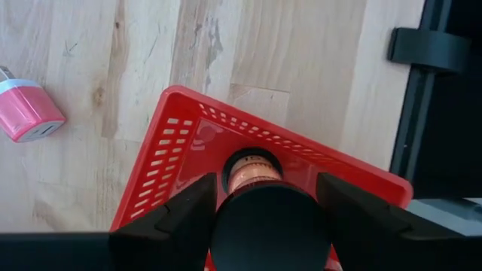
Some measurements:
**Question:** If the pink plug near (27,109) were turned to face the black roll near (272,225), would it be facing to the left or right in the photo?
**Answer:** right

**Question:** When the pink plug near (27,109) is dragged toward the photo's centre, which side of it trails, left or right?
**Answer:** left

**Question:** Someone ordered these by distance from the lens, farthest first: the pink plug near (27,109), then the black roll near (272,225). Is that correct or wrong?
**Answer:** correct

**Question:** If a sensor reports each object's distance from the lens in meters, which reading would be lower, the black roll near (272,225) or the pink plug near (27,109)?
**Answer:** the black roll

